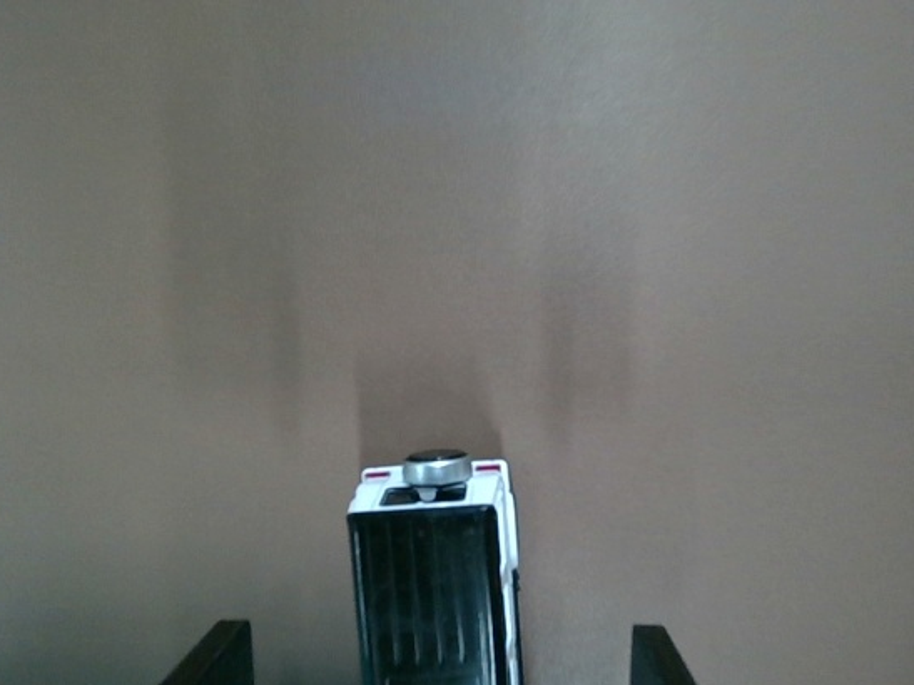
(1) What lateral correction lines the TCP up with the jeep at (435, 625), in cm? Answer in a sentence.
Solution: The horizontal offset in the image from the tool tip to the jeep at (435, 625) is 0.4 cm left.
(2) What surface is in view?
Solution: It is a plain, smooth, brownish-grey surface.
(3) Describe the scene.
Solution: A toy vehicle with a white body, a black ribbed top and a round silver and black piece at its end sits on a plain brownish surface. It is partly cut off by the bottom of the photo, between two dark gripper fingers. Soft shadows fall across the otherwise empty surface.
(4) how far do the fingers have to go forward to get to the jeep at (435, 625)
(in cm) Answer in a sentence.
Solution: The fingertips would come level with the jeep at (435, 625) after a forward move of 1.3 cm.
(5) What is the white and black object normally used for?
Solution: Playing, as a toy vehicle.
